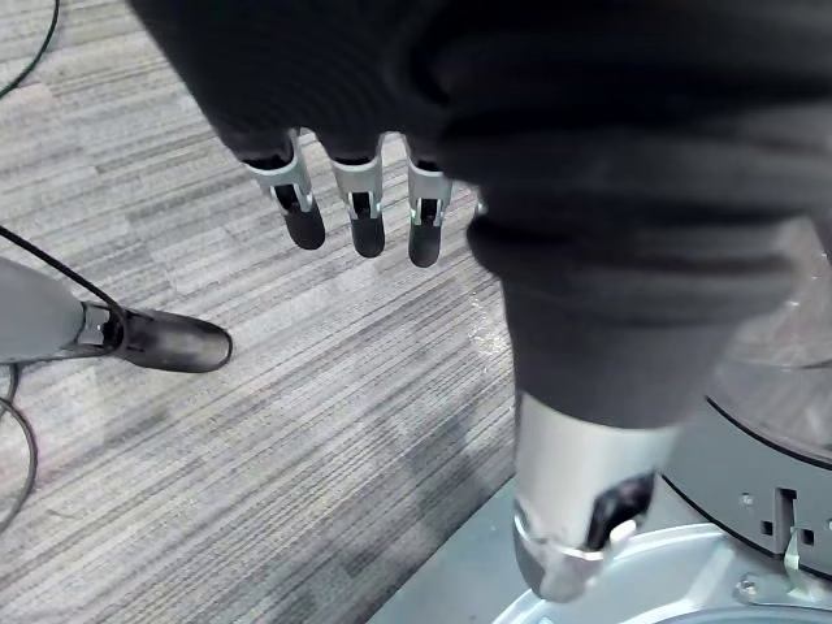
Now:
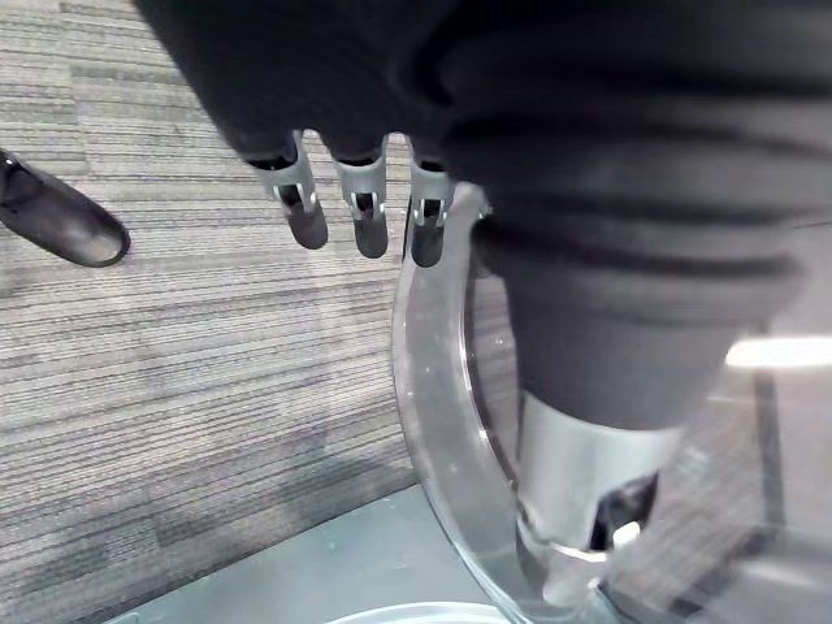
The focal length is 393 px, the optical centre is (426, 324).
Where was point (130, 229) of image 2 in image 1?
[228, 328]
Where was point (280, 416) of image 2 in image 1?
[401, 436]
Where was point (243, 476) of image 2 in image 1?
[393, 496]
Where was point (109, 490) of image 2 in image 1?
[296, 545]
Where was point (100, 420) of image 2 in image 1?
[267, 491]
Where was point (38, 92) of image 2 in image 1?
[112, 247]
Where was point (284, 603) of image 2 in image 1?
[479, 586]
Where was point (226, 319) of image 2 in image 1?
[328, 371]
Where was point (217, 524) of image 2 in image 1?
[389, 543]
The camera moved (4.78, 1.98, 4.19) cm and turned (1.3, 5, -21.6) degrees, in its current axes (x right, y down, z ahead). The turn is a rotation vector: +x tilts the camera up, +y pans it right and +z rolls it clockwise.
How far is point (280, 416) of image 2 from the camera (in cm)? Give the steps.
Same point in image 1: (401, 436)
Lens distortion: small
Without the rotation = (401, 436) rotated by (-1.3, -5, 21.6) degrees = (325, 423)
Disparity in x = 325 − 280 = 45 px
Pixels from centre = 325 − 426 = -101 px
Depth = (focal length × move right − pixels from centre × move ahead) ÷ disparity = (393 × 4.78 − (-101) × 4.19) ÷ 45 = (1878.54 − (-423.19)) ÷ 45 = 2301.73 ÷ 45 = 51.1 cm
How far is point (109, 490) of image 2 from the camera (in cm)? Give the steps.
Same point in image 1: (296, 545)
Lens distortion: small
Without the rotation = (296, 545) rotated by (-1.3, -5, 21.6) degrees = (176, 493)
Disparity in x = 176 − 109 = 67 px
Pixels from centre = 176 − 426 = -250 px
Depth = (focal length × move right − pixels from centre × move ahead) ÷ disparity = (393 × 4.78 − (-250) × 4.19) ÷ 67 = (1878.54 − (-1047.5)) ÷ 67 = 2926.04 ÷ 67 = 43.7 cm
